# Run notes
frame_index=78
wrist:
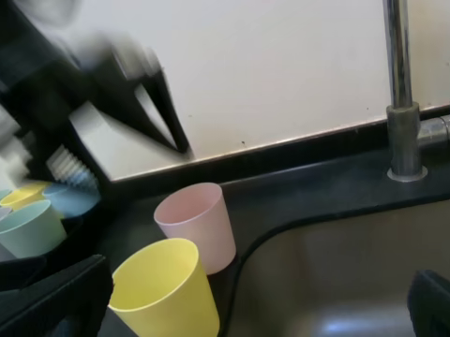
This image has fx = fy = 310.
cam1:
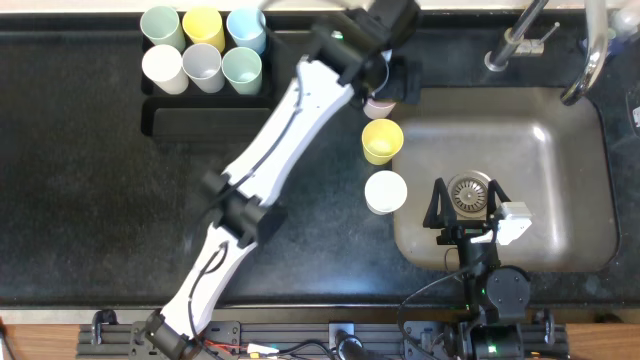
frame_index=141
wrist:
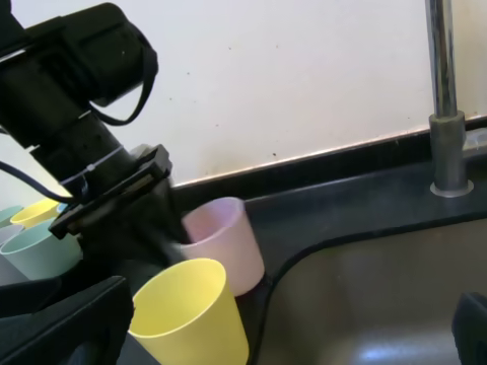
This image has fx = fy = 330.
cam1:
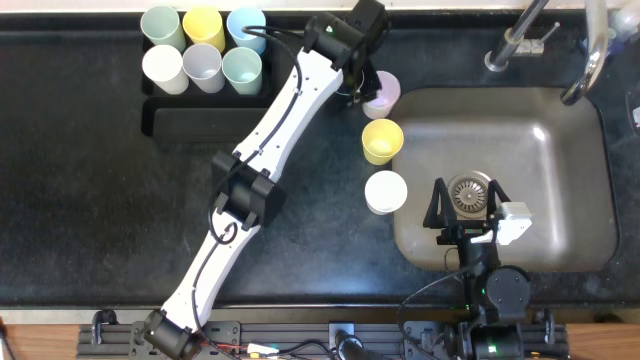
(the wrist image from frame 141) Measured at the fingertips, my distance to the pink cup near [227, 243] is 8.7 inches.
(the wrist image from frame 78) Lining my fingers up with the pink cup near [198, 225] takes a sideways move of 2.6 inches to the left.
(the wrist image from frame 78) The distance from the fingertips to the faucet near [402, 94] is 13.4 inches.
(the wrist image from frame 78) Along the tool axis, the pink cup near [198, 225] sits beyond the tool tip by 6.8 inches.
